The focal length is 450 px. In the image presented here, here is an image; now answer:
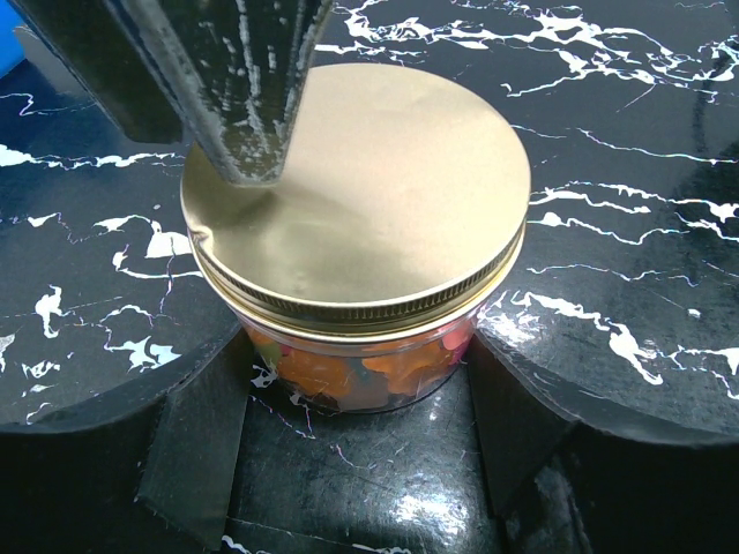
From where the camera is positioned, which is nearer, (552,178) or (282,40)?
(282,40)

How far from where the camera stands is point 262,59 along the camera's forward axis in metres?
0.074

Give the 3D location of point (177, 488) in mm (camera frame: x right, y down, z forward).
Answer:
(-40, 42, 91)

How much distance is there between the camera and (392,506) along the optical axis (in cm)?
12.9

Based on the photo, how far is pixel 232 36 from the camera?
0.222 feet

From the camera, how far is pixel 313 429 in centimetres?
14.2

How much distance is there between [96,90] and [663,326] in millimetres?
180

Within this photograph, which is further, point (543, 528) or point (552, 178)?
point (552, 178)

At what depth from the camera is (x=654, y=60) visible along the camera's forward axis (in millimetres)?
234

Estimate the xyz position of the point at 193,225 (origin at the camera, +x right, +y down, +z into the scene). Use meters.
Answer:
(-0.038, -0.012, 0.097)

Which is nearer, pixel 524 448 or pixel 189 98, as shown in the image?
pixel 189 98

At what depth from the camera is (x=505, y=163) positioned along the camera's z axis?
0.104 m

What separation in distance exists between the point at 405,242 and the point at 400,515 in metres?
0.083

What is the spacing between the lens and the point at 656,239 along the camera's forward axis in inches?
6.87

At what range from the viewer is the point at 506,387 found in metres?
0.108

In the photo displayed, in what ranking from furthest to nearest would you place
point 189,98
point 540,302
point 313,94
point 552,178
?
point 552,178 → point 540,302 → point 313,94 → point 189,98

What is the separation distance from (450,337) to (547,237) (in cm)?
8.8

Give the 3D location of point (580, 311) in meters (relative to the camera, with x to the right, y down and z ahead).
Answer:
(0.074, 0.011, 0.160)

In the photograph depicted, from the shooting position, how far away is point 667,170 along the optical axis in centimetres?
19.3

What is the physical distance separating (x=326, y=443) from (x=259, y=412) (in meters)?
0.024

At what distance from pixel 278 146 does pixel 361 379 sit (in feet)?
0.199

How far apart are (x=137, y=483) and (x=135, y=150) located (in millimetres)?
184

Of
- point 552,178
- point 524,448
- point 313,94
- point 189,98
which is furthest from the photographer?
point 552,178
